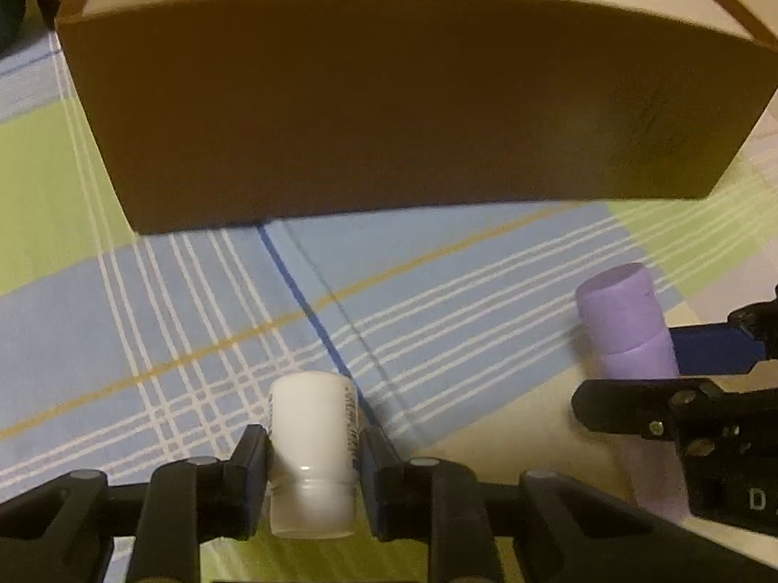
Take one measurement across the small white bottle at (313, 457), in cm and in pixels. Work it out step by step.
True size: about 4.8 cm
Edges: (313, 370), (313, 539)
Size in pixels = 539 - 370 = 169 px
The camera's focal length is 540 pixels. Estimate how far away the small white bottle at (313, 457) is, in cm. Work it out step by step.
Depth = focal length * true size / size in pixels = 540 * 4.8 / 169 = 15.3 cm
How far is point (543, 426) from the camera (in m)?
0.20
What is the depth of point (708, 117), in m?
0.21
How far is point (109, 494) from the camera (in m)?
0.09
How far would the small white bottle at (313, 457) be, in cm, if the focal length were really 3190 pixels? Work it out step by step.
Depth = focal length * true size / size in pixels = 3190 * 4.8 / 169 = 90.6 cm
